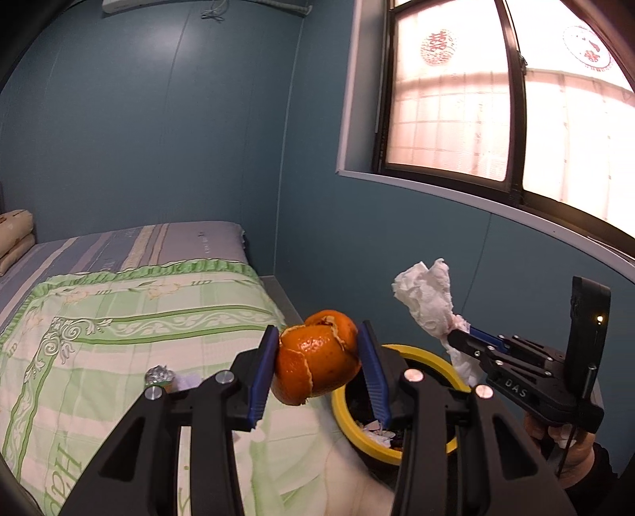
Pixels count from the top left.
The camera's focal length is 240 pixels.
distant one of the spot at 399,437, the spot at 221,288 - The spot at 221,288.
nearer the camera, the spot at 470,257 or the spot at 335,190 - The spot at 470,257.
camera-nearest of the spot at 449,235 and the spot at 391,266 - The spot at 449,235.
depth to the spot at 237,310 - 566mm.
